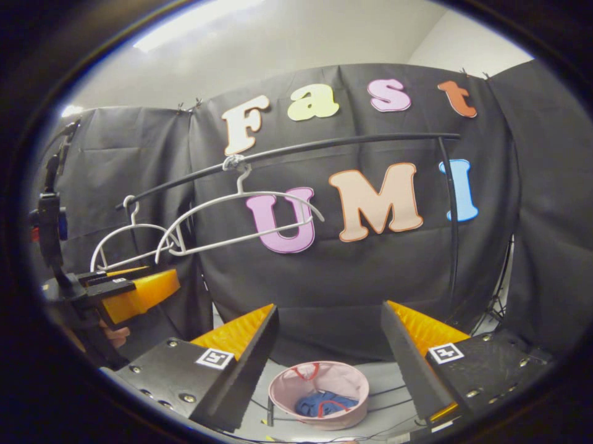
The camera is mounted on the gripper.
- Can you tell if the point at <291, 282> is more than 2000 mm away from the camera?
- no
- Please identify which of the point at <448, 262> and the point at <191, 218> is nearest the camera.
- the point at <448, 262>
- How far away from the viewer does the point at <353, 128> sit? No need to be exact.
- around 733 mm
